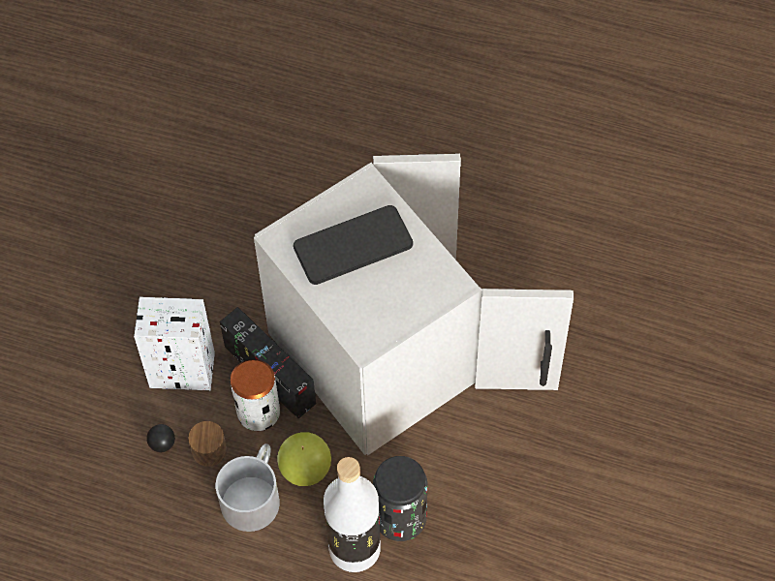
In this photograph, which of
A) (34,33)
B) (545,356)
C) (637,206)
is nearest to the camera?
(545,356)

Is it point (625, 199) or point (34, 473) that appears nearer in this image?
point (34, 473)

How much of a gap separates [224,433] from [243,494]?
0.352 ft

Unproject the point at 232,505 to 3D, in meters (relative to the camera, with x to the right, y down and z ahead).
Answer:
(-0.230, 0.321, 2.593)

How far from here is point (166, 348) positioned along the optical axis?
2567 mm

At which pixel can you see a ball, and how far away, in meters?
(161,438), 2.607 meters

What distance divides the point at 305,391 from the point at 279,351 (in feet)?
0.238

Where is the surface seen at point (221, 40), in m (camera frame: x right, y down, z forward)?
(-0.288, -0.434, 3.013)

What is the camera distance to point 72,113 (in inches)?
115.82

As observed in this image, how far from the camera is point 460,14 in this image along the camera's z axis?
3.034 metres

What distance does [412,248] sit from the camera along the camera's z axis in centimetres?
246.3

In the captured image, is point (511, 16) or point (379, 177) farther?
point (511, 16)

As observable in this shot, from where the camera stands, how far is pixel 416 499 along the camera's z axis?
2.445m

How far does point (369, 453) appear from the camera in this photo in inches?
103.64

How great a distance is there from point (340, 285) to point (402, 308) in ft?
0.310

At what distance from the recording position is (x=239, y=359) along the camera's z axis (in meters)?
2.703

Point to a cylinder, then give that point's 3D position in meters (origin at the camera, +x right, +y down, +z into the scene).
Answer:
(207,443), at (-0.268, 0.229, 2.591)

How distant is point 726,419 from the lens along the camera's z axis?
2655 mm

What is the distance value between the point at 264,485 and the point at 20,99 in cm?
83.6
